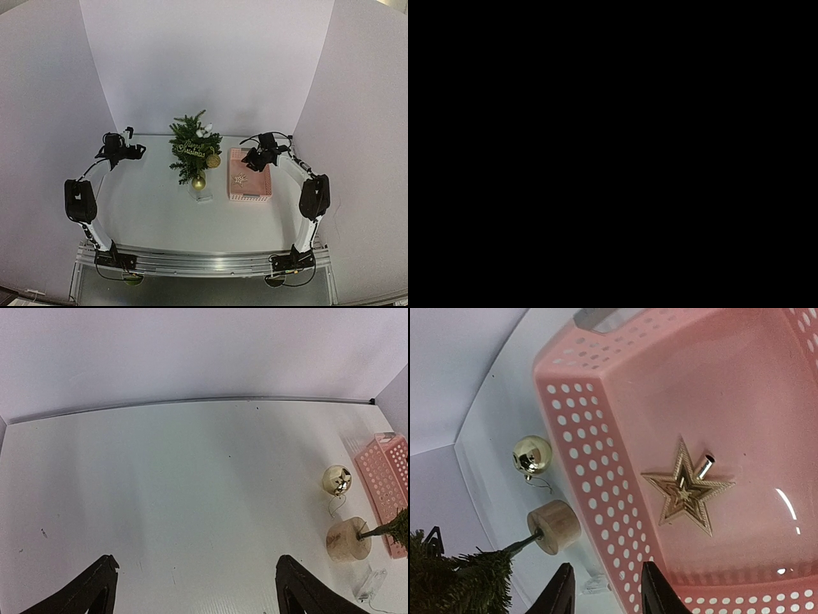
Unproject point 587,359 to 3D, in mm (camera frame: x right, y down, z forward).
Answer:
(-20, -91, 182)

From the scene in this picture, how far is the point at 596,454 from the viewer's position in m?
0.20

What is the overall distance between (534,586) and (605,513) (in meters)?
0.54

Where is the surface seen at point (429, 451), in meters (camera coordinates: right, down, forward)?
(-0.660, -0.036, 0.615)

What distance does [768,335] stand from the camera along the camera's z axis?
0.12m

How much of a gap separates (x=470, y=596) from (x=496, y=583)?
40 millimetres

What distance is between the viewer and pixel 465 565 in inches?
8.03

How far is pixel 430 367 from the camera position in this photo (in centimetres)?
28.9

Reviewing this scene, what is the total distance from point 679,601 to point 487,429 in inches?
19.54

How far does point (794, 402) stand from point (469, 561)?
367mm

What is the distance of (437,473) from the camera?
623 millimetres

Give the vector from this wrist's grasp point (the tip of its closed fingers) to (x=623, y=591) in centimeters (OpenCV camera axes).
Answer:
(1.3, 6.9, 8.7)

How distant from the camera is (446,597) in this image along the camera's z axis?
6.13 inches

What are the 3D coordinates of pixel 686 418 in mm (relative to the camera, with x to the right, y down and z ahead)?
(68, -38, 182)

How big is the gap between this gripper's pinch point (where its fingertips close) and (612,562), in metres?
0.10

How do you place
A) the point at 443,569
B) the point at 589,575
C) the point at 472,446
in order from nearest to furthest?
the point at 443,569 → the point at 589,575 → the point at 472,446

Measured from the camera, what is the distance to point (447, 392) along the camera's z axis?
395mm

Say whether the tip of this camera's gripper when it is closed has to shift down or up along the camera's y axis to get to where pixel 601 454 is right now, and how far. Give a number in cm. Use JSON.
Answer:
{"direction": "up", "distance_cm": 5.8}

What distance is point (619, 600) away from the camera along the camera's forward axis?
0.18 m

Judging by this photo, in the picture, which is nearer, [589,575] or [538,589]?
[589,575]

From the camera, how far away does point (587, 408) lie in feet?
0.67

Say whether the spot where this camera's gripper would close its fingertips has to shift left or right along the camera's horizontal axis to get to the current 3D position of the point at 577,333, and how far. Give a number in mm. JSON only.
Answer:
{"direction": "left", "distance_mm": 22}

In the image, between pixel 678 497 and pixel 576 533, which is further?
pixel 576 533

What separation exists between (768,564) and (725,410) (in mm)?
157

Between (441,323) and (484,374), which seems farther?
(484,374)

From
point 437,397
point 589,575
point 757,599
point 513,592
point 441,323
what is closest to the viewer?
point 757,599

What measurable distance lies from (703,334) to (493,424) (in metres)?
0.42
